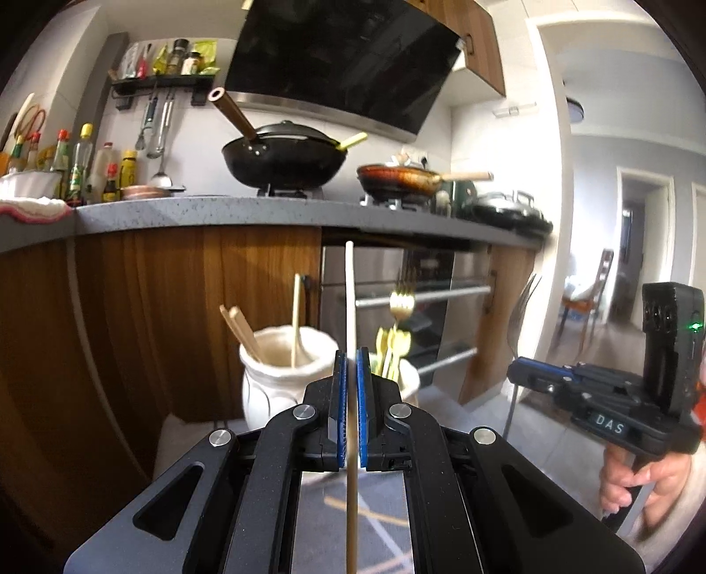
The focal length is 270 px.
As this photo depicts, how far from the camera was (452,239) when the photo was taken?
30.32 inches

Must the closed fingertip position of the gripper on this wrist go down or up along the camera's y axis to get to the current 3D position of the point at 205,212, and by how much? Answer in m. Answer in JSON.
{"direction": "up", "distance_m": 0.153}

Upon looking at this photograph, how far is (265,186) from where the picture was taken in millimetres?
644

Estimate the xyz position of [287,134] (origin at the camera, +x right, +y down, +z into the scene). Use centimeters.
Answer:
(-15.1, -36.5, 54.0)

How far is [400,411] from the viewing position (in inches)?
3.12

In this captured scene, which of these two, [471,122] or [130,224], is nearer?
[130,224]

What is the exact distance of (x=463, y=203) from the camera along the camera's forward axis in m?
1.110

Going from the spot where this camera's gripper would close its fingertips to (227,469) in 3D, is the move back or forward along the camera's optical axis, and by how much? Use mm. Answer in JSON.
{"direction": "back", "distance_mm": 75}

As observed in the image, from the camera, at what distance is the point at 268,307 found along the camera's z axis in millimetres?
474

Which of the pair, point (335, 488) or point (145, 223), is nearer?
point (335, 488)

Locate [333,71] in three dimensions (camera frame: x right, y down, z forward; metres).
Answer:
(-0.075, -0.821, 0.768)

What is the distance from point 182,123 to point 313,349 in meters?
0.971

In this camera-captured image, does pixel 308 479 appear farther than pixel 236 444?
Yes

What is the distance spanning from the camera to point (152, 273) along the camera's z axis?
350mm

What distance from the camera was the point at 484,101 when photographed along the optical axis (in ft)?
3.528

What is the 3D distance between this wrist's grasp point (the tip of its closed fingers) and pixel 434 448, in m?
0.072

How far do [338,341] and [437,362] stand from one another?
0.336 meters

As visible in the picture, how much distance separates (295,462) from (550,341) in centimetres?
151.7

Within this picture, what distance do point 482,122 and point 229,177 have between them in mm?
1269

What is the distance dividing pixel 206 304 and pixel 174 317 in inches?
2.54

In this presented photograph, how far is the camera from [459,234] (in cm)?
65.7

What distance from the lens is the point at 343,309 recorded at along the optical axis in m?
0.560

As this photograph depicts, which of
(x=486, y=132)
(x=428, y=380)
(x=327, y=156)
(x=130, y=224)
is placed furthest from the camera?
(x=486, y=132)

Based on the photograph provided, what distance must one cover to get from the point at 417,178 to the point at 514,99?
0.848 meters

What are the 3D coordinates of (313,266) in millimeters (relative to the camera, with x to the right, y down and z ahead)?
(-73, -47, 501)

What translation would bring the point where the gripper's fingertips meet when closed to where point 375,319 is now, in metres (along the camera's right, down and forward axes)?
(0.050, 0.027, 0.478)

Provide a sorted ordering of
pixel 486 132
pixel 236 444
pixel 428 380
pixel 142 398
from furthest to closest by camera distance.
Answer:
pixel 486 132 > pixel 428 380 > pixel 142 398 > pixel 236 444
